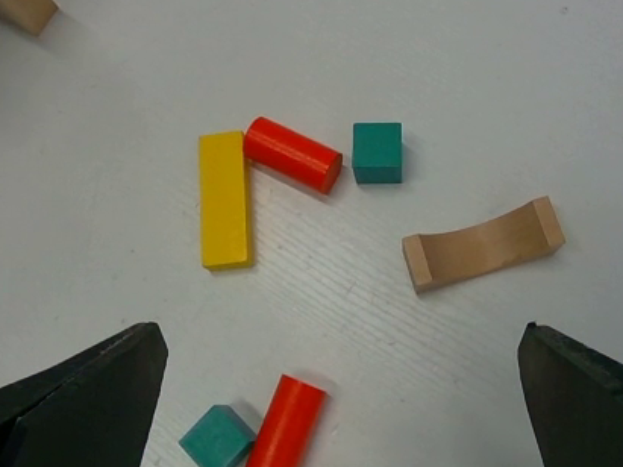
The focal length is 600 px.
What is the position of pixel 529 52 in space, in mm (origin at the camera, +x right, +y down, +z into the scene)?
(122, -101, 332)

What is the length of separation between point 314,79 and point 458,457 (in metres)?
0.218

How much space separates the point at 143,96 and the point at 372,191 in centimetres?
15.0

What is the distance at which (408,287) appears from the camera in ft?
1.005

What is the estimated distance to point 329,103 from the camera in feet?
1.120

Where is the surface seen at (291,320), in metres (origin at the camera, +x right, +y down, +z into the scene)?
(-0.010, 0.045, 0.311)

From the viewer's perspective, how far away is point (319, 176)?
307 millimetres

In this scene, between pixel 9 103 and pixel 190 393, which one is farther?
pixel 9 103

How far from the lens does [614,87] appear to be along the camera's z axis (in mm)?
318

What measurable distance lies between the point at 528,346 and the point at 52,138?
316 mm

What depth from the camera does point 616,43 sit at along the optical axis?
0.325 m

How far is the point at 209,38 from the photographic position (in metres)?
0.365

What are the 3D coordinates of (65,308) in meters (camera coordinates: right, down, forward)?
(-0.135, 0.041, 0.332)

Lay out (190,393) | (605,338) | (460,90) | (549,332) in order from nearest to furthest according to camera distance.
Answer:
(549,332) < (605,338) < (190,393) < (460,90)

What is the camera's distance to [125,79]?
1.202 feet

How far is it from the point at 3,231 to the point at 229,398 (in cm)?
16.7

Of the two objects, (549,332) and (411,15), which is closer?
(549,332)

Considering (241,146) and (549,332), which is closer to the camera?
(549,332)

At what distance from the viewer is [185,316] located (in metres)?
0.320

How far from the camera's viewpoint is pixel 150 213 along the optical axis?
34.0 cm

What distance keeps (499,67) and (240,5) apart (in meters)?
0.159

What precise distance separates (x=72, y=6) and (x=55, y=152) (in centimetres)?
9.9

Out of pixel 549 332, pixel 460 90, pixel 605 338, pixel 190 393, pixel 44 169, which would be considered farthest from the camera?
pixel 44 169
